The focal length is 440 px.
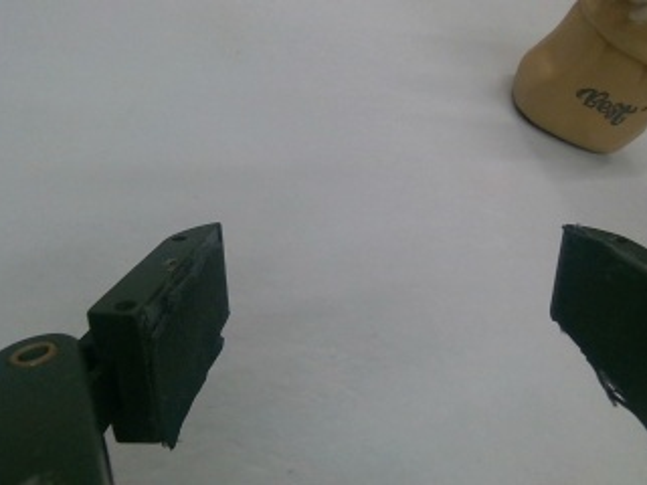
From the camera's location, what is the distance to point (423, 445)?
0.139 m

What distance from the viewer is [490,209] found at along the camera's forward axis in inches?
8.31

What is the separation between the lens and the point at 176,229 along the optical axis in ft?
0.519

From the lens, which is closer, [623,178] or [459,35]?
[623,178]

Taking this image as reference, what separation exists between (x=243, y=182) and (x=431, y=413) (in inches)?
4.37

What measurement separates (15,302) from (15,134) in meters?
0.068

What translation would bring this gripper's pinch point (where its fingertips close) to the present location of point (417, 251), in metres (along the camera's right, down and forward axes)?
(0.024, -0.004, 0.071)

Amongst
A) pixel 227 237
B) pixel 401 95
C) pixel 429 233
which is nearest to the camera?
pixel 227 237

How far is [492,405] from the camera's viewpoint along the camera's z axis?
0.502 feet

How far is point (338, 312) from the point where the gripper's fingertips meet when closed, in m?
0.049

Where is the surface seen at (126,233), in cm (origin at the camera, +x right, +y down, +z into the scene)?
(-6.7, -0.3, 15.2)

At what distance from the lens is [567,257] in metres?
0.090

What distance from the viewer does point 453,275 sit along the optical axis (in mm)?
182

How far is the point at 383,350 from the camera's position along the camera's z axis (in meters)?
0.153

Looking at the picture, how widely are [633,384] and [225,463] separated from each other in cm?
10.1

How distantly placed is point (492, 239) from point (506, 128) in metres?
0.092

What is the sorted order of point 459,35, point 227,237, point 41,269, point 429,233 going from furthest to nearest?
point 459,35 > point 429,233 > point 227,237 > point 41,269

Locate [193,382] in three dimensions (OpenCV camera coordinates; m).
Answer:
(-0.023, 0.025, 0.081)

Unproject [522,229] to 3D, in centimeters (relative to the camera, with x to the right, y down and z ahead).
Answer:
(9.8, -0.6, 21.0)

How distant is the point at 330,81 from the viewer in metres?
0.232

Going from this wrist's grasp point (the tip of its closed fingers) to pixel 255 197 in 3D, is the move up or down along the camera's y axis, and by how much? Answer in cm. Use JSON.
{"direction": "up", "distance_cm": 2.5}

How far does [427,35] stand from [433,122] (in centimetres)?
9.1

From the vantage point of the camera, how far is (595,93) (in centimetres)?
23.3

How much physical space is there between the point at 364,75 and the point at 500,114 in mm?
88

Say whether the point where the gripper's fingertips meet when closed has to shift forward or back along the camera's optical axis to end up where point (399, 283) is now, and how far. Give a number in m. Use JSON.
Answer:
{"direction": "forward", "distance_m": 0.059}

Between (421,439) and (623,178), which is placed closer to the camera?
(421,439)

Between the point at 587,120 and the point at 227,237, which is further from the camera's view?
the point at 587,120
